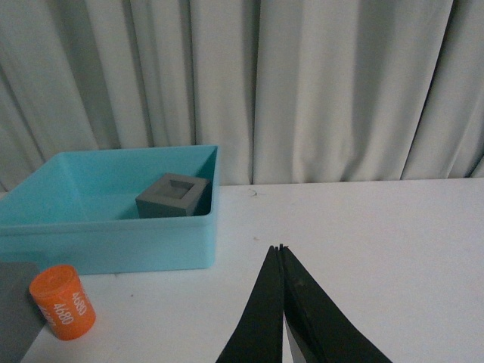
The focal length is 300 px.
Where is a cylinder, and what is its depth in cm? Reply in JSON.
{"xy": [63, 301], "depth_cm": 32.0}
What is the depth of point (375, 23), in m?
0.471
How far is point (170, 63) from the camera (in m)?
0.496
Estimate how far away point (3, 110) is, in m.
0.551
